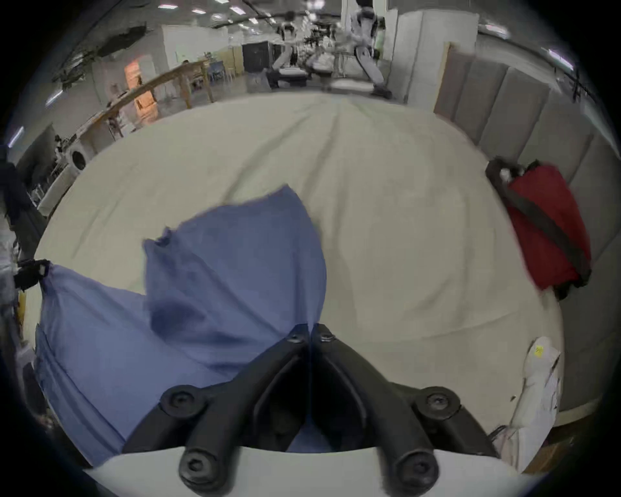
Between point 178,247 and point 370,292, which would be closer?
point 370,292

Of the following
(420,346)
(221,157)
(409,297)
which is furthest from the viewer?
(221,157)

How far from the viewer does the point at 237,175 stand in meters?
0.23

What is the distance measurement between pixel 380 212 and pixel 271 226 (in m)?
0.13

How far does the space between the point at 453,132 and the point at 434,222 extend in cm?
51.8

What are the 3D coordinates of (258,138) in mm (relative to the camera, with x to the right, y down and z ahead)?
(-96, -205, 292)

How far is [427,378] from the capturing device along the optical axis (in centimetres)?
11.0

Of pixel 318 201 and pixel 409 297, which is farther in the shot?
pixel 318 201

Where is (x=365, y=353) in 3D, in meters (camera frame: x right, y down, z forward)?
(0.043, 0.082, 0.125)

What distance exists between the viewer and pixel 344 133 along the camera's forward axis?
0.31m

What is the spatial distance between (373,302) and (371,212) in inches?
4.01

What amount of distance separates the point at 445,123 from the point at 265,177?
70.6 cm

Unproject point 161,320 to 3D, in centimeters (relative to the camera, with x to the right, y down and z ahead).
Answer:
(-17.5, 8.4, 15.8)

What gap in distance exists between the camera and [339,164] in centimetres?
24.3

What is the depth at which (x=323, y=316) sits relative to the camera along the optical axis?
15.4 cm

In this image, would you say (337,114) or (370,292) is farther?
(337,114)

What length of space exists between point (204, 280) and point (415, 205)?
27.2 cm

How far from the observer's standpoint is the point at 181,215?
0.19 meters

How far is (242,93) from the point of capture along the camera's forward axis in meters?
2.54

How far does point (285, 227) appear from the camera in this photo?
0.716ft

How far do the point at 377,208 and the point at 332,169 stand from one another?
3.41 inches

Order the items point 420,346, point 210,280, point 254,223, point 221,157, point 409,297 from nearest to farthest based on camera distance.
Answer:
point 420,346 → point 409,297 → point 210,280 → point 254,223 → point 221,157

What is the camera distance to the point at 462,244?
0.18m
